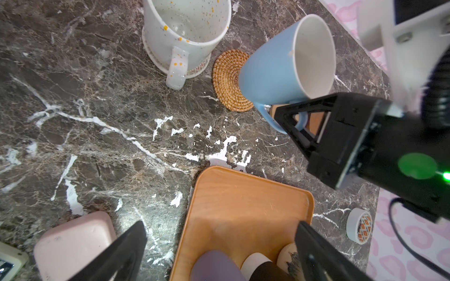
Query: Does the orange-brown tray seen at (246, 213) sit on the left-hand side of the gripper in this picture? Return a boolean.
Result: False
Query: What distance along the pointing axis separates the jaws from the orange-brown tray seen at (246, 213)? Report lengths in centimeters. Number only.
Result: 15.5
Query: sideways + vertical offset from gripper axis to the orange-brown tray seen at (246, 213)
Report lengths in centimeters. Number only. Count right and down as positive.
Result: 5.6, 17.1
